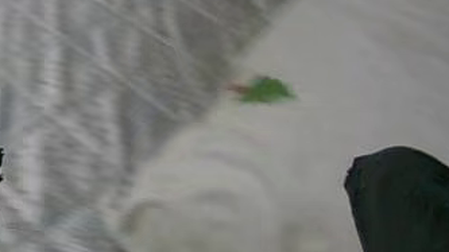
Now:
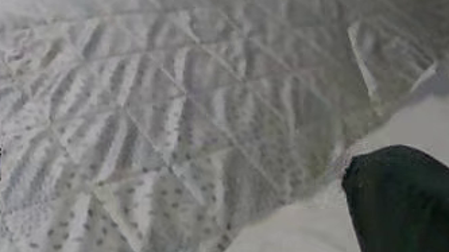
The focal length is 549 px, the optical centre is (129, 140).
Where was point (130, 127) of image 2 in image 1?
[3, 87]
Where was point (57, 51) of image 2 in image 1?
out of view
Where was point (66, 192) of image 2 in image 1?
out of view
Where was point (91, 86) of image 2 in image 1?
out of view
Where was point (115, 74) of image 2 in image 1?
out of view
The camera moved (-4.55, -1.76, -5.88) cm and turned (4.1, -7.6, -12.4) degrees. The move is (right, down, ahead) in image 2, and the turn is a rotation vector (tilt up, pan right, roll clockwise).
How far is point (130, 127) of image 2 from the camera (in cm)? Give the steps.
Same point in image 1: (3, 87)
Lens distortion: small
With the camera's turn undone = (3, 87) rotated by (-4.1, 7.6, 12.4) degrees = (87, 109)
Parallax in x = 87 - 130 = -43 px
Pixels from centre = 87 - 129 = -42 px
Depth = (focal length · move right - pixels from centre · move ahead) / parallax = (549 · (-4.55) - (-42) · (-5.88)) / (-43) = (-2497.95 - 246.96) / (-43) = -2744.91 / (-43) = 63.8 cm
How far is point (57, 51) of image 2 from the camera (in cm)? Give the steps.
Same point in image 1: out of view, so can't triangulate
Depth by eye ≈ 73.1 cm
